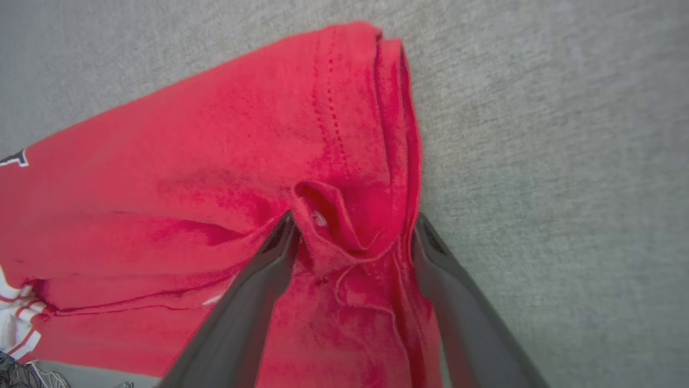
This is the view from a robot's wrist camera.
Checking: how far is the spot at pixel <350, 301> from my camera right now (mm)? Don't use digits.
one hundred one millimetres
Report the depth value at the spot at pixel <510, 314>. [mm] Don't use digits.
ninety-one millimetres
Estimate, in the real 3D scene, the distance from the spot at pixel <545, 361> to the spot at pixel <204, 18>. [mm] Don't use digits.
one hundred eighty-nine millimetres
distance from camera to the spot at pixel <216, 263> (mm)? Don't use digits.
one hundred twenty millimetres
